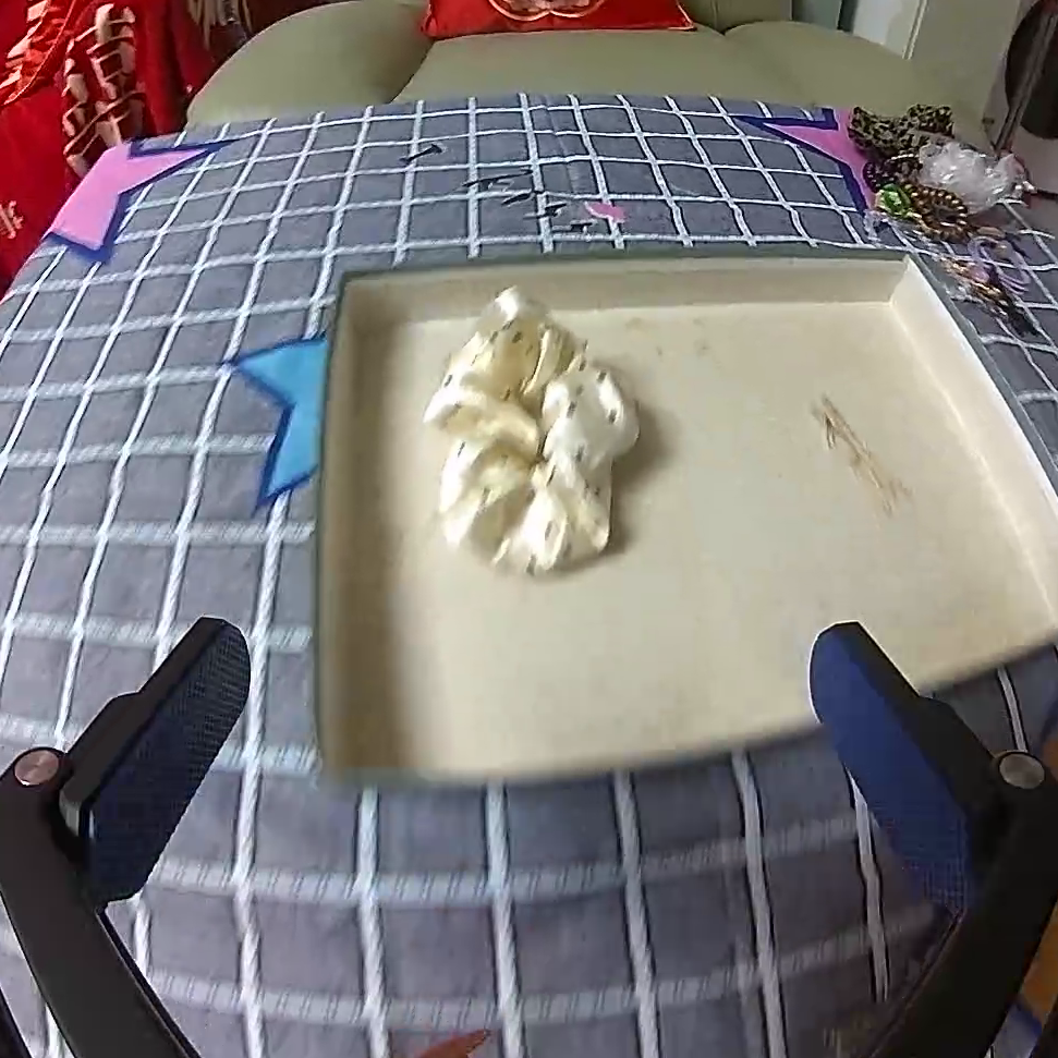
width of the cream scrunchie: 70 mm
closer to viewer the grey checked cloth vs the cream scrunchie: the grey checked cloth
